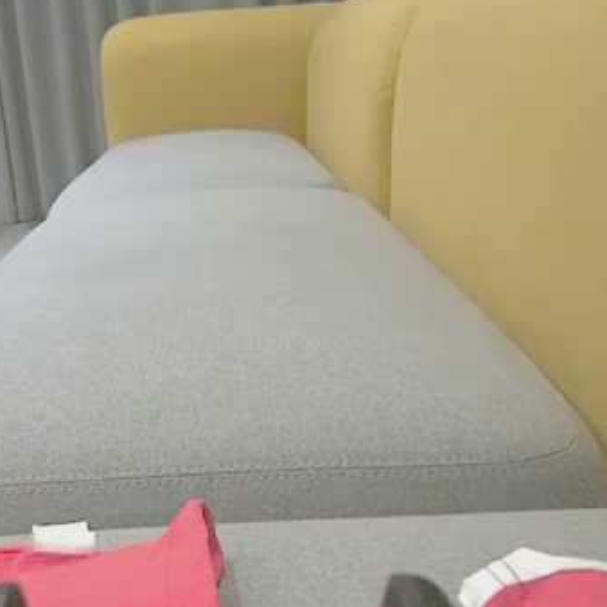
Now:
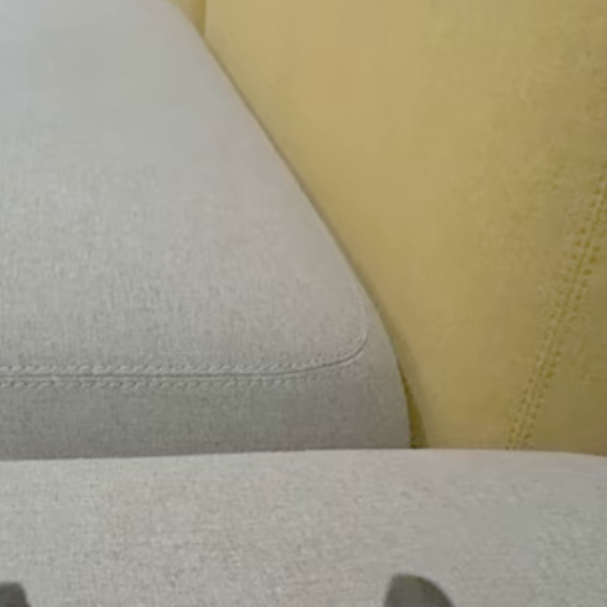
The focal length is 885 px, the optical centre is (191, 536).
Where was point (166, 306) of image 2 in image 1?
[398, 414]
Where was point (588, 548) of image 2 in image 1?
out of view
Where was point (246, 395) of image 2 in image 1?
[472, 482]
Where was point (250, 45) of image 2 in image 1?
[437, 223]
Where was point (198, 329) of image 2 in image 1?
[427, 430]
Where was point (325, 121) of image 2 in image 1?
[517, 272]
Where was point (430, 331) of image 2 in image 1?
out of view
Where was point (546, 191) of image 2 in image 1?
out of view
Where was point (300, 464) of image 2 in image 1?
[534, 515]
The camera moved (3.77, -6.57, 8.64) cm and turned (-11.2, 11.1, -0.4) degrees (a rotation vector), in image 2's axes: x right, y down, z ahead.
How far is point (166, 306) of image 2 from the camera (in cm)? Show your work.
Match in image 1: (398, 414)
Lens distortion: small
Corrected for the turn = (398, 414) rotated by (11.2, -11.1, 0.4) degrees = (229, 237)
Parallax in y = 237 - 306 = -69 px
Pixels from centre = 237 - 536 = -299 px
Depth = (focal length * move down - pixels from centre * move ahead) / parallax = (885 * (-6.57) - (-299) * 8.64) / (-69) = (-5814.45 - (-2583.36)) / (-69) = -3231.09 / (-69) = 46.8 cm
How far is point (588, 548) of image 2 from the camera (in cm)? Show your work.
Match in image 1: out of view, so can't triangulate
Estimated depth ~ 30.9 cm
